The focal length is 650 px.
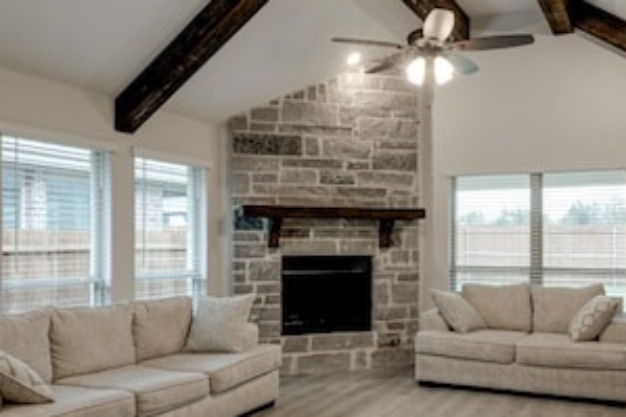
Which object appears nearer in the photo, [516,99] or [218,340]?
[218,340]

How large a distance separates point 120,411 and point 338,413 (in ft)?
5.86

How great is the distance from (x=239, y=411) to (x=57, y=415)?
1.56 m

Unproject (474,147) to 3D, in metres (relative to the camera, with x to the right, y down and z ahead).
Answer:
(1.64, -0.61, 6.49)

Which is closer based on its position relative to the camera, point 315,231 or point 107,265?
point 107,265

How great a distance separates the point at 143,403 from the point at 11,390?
2.37ft

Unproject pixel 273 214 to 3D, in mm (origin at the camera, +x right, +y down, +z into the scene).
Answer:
(-358, 63, 6151)

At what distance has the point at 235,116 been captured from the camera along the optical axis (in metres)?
6.39

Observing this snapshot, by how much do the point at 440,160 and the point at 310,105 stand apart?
1437 millimetres

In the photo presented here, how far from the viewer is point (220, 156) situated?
254 inches

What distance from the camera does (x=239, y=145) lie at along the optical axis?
252 inches

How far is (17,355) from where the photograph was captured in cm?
391

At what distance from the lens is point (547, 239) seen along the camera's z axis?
6.23 metres

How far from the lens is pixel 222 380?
4.42 meters

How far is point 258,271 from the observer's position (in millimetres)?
6319

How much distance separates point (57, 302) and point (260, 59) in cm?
248

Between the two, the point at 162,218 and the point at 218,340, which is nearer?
the point at 218,340

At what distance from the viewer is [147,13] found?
4465 millimetres

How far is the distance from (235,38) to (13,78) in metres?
1.56

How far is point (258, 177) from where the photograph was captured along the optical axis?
640 cm

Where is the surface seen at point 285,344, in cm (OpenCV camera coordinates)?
(-25, 131, 626)
